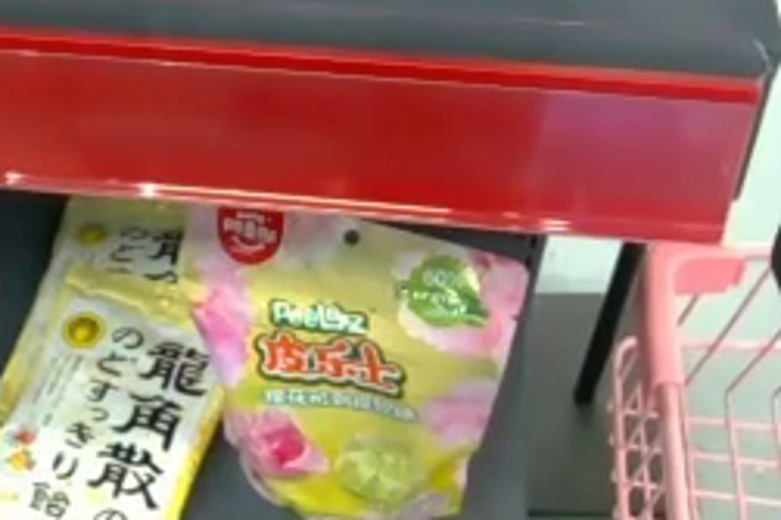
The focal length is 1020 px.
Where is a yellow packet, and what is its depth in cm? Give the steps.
Pixel: (353, 312)
Endpoints: (205, 335), (490, 413)
Size in the image = sqrt((490 - 205)^2 + (413 - 335)^2) = 295 px
Actual size: about 15.1 cm
Distance = focal length * actual size / size in the image = 1020 * 15.1 / 295 = 52.2 cm
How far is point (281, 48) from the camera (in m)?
0.23
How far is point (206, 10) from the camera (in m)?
0.23
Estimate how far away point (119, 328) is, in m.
0.66
